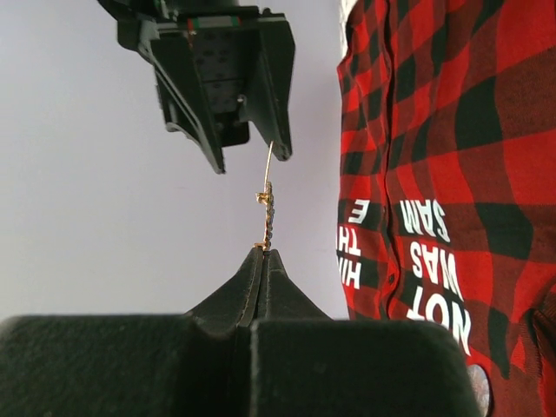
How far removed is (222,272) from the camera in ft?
2.137

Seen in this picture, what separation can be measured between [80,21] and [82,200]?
1.128 feet

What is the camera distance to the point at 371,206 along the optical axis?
461 mm

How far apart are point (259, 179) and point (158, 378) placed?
2.060ft

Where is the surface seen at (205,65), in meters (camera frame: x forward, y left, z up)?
(0.217, 0.048, 0.095)

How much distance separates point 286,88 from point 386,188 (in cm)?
24.3

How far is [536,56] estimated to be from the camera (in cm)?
16.7

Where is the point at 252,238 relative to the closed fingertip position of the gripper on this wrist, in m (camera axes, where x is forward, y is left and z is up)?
(0.504, 0.047, -0.031)

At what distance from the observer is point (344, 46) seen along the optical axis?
0.634m

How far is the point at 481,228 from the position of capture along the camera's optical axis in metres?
0.239

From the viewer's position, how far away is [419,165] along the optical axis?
292 millimetres

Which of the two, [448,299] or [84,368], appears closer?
[84,368]

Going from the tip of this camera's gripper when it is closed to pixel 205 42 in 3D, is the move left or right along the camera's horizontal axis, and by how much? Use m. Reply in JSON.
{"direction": "left", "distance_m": 0.038}

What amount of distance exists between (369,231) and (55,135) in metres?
0.607

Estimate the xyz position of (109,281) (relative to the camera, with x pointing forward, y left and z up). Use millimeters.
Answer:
(646, 326, -131)

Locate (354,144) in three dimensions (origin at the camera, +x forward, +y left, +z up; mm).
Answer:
(543, -118, 109)

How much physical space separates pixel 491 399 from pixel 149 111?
2.157 ft

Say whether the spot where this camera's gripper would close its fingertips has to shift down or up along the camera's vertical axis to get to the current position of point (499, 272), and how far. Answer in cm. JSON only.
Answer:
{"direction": "down", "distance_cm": 2.2}

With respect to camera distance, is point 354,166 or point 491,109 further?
point 354,166

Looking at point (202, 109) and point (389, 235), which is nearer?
point (202, 109)

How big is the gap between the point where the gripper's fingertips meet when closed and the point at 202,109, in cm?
8.7

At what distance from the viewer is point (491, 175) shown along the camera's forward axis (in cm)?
20.9

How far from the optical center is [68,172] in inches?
25.34

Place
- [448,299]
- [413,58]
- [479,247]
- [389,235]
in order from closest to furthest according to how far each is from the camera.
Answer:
[479,247]
[448,299]
[413,58]
[389,235]

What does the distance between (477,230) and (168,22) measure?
244mm

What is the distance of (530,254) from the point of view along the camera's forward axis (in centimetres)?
19.7

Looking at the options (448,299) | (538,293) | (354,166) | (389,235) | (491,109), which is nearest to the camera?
(538,293)
